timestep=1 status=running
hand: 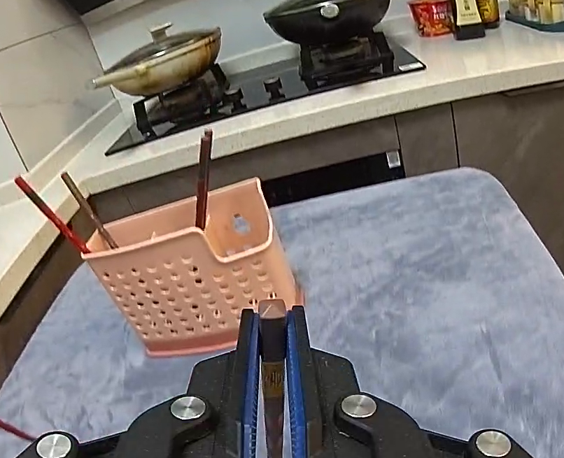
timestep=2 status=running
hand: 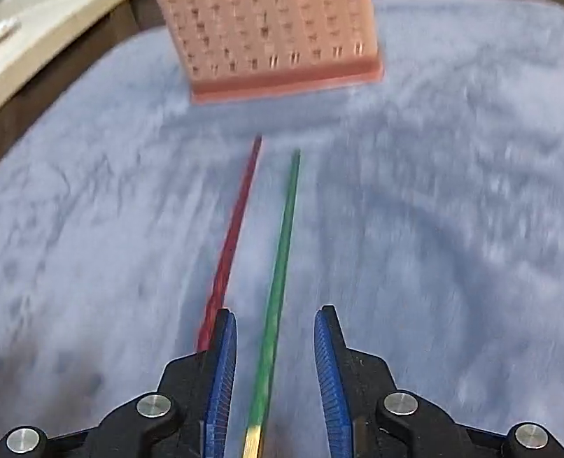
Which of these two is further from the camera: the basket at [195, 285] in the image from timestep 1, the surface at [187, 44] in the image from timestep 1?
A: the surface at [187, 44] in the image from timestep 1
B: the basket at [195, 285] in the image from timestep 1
A
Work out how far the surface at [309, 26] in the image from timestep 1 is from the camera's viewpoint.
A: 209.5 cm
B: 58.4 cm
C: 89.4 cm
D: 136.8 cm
C
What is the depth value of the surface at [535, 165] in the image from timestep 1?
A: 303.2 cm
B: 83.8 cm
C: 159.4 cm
B
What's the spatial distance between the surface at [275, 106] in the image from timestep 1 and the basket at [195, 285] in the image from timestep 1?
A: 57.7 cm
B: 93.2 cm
A
